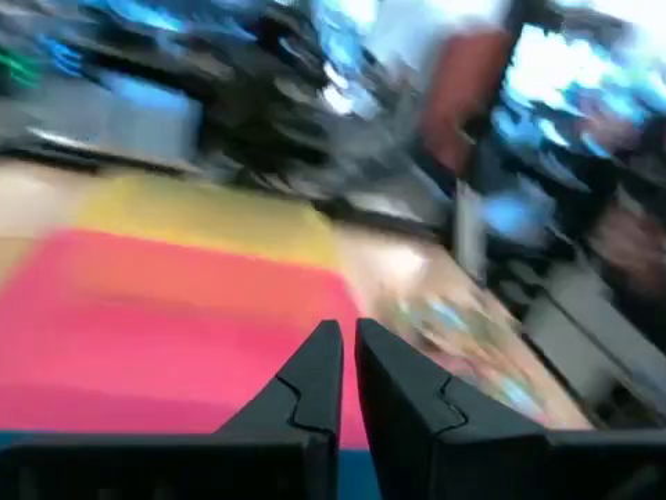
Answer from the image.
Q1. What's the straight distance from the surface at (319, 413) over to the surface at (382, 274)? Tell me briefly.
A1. Just about 56 centimeters.

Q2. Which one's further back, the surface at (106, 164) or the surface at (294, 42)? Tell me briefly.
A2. It's the surface at (106, 164).

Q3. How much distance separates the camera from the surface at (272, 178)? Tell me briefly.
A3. 76 centimeters from the camera.

